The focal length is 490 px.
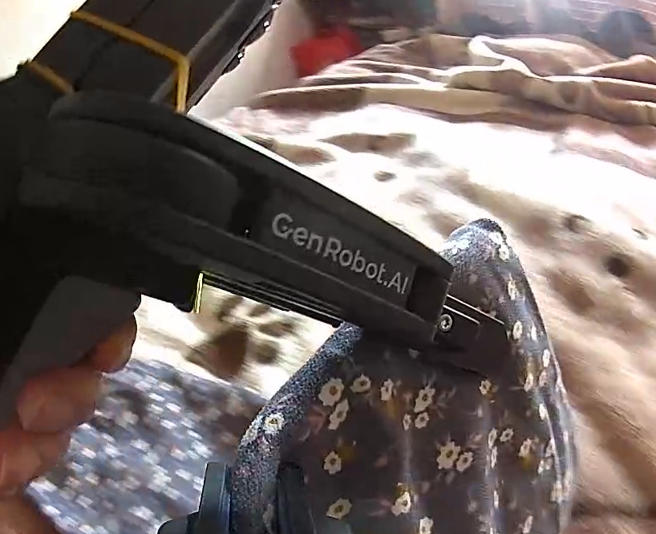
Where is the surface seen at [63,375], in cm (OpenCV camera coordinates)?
(-6.1, 2.4, 10.1)

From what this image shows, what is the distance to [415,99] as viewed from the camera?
92.2 centimetres

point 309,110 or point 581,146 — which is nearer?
point 581,146

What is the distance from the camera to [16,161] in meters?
0.07

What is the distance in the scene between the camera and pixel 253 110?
3.191ft

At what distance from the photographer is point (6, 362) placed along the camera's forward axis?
89 millimetres

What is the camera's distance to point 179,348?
1.478ft

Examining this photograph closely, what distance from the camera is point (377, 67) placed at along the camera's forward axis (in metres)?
1.09

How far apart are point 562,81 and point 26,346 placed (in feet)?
3.15

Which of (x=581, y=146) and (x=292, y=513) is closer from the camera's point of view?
(x=292, y=513)

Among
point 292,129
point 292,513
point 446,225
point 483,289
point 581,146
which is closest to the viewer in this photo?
point 292,513

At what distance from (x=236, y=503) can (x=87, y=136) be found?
0.08 metres

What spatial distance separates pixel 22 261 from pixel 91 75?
0.135 ft

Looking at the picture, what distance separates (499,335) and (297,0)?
84.40 inches

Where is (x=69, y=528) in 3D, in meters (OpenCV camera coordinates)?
(-0.173, 0.175, 0.267)

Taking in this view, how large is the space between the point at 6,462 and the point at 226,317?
15.45 inches

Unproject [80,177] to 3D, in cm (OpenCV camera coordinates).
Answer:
(-3.8, -1.5, 7.1)

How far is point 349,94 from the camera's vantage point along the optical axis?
0.95m

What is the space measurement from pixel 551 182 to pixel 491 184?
0.269ft

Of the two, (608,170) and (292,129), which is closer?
(608,170)

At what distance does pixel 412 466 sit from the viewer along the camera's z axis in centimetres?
12.7

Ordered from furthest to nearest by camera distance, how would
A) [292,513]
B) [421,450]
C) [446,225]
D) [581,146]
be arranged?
[581,146] > [446,225] > [421,450] > [292,513]

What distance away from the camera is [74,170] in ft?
0.23
